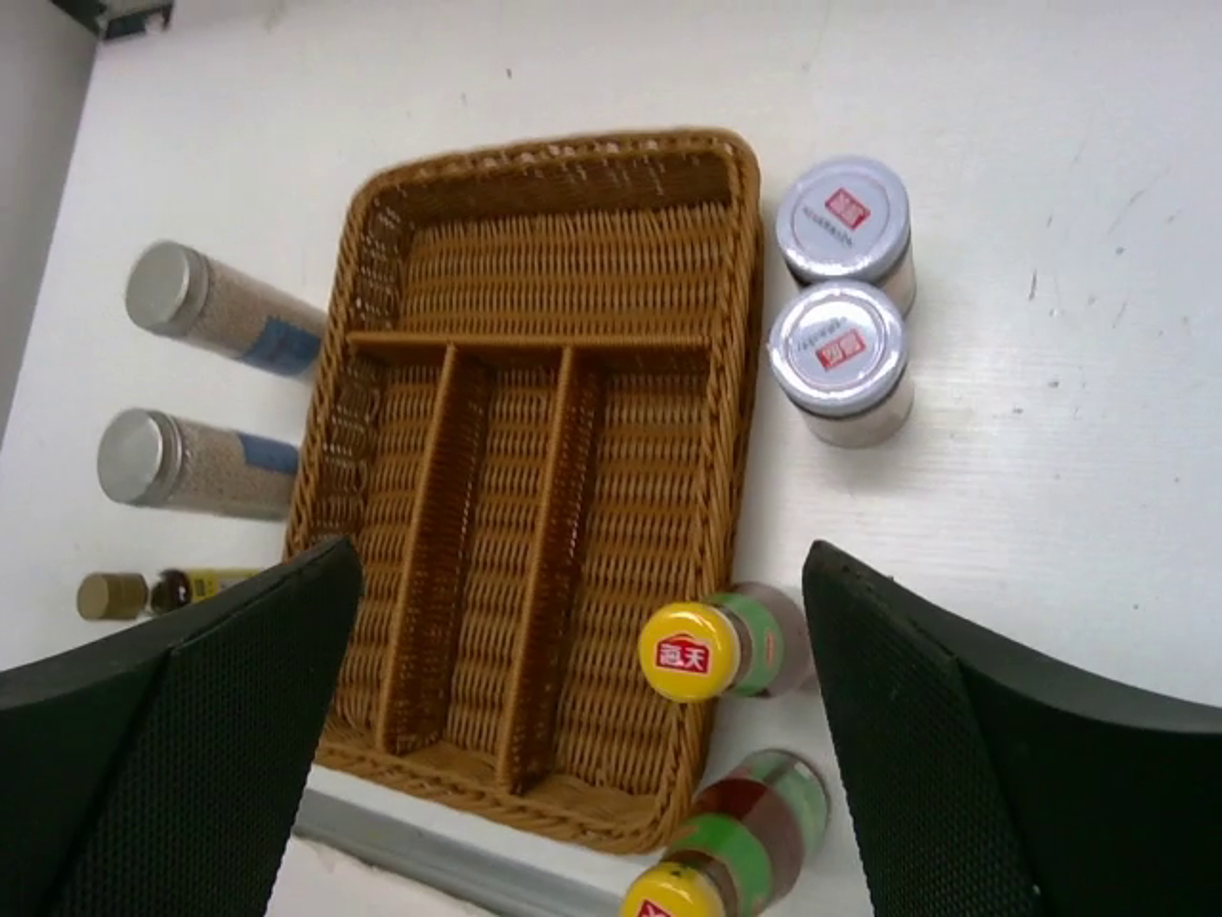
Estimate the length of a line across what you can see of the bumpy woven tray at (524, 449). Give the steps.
Physical span ≈ 39.9 cm
Opposite edges: (475, 812), (562, 140)
Apparent span = √((562 - 475)² + (812 - 140)²) = 678 px
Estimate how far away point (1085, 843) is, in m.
0.062
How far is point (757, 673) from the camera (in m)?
0.276
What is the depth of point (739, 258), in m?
0.402
